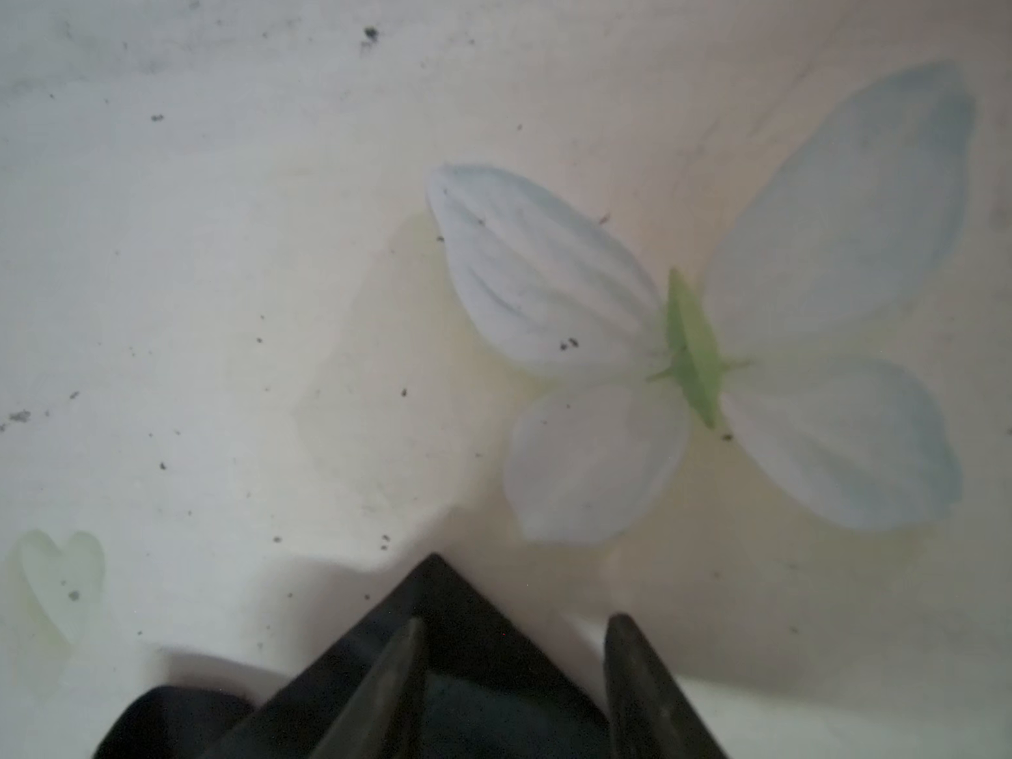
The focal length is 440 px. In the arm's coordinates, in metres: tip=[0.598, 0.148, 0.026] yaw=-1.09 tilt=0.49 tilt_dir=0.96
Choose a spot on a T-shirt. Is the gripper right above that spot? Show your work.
T-shirt: pixel (444, 600)
Spot straight below the gripper: (517, 623)
Error right in the image ≈ -0.017 m
Error up in the image ≈ 0.003 m
Image right, in the arm's axes = (cos(yaw), sin(yaw)) = (cos(-1.09), sin(-1.09)) = (0.462, -0.887)
Image up, in the arm's axes = (-sin(yaw), cos(yaw)) = (0.887, 0.462)
Move = error right × image right + error up × image up = -0.017 × (0.462, -0.887) + 0.003 × (0.887, 0.462) = (-0.005, 0.016) m
Target = tip + move = (0.598, 0.148) + (-0.005, 0.016) = (0.593, 0.164) m
Distance to move = √((-0.005)² + 0.016²) = 0.017 m
Lined up (within 0.02 m)? 0.017 < 0.02, so yes
